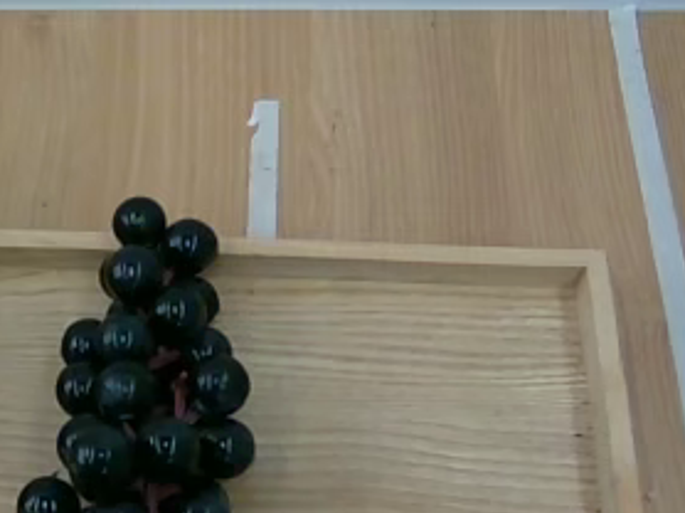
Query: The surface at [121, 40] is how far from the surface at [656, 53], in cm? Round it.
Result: The distance from the surface at [656, 53] to the surface at [121, 40] is 24 centimetres.
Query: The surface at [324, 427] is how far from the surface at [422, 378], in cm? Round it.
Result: The distance from the surface at [422, 378] to the surface at [324, 427] is 4 centimetres.
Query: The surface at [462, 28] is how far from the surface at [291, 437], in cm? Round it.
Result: The distance from the surface at [291, 437] to the surface at [462, 28] is 23 centimetres.
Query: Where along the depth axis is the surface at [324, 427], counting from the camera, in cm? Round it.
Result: Measured from the camera, the surface at [324, 427] is 35 centimetres away.
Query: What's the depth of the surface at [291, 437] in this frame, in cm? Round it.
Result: Relative to the camera, the surface at [291, 437] sits at a depth of 35 centimetres.
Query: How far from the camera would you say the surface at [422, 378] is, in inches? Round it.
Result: The surface at [422, 378] appears at a camera distance of 14 inches.
